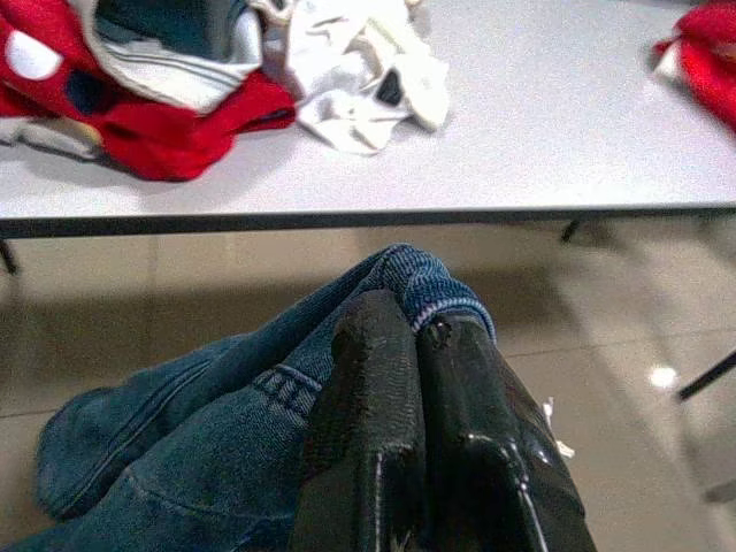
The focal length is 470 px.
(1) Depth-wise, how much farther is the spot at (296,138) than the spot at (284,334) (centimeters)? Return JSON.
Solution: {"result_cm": 22.9}
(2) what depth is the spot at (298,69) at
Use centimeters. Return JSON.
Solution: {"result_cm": 35.0}
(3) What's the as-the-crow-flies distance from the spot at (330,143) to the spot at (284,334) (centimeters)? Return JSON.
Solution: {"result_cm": 26.2}
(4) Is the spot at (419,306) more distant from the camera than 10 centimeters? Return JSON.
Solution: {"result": false}
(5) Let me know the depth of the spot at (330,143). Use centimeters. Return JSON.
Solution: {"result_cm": 36.3}
